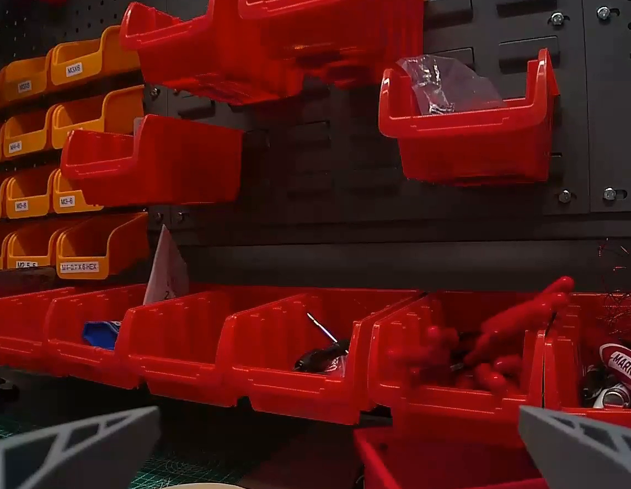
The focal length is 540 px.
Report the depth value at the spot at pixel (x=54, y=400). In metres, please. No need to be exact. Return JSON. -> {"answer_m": 0.67}
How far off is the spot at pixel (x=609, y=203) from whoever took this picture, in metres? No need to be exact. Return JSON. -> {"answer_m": 0.42}
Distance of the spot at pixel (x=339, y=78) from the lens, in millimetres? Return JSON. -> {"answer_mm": 476}
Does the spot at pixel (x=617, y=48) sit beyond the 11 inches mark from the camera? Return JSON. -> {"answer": true}
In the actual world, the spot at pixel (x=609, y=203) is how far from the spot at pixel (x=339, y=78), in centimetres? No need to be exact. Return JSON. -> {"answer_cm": 25}
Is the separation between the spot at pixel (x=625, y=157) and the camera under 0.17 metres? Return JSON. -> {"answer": false}
